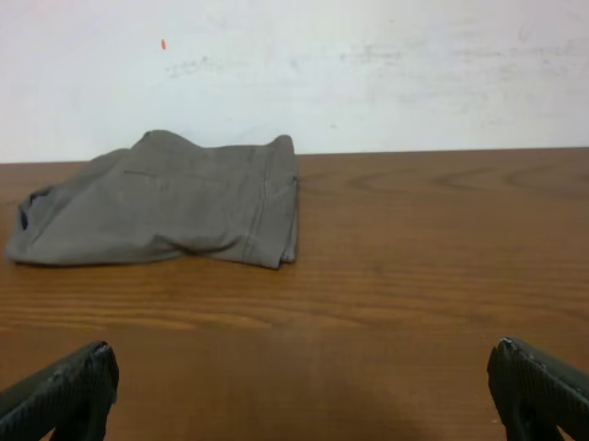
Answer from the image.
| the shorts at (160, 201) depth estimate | 44.3 centimetres |
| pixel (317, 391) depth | 27.1 centimetres |
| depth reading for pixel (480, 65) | 53.0 centimetres |
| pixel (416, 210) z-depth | 46.2 centimetres |
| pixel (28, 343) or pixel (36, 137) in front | Pixel (28, 343) |
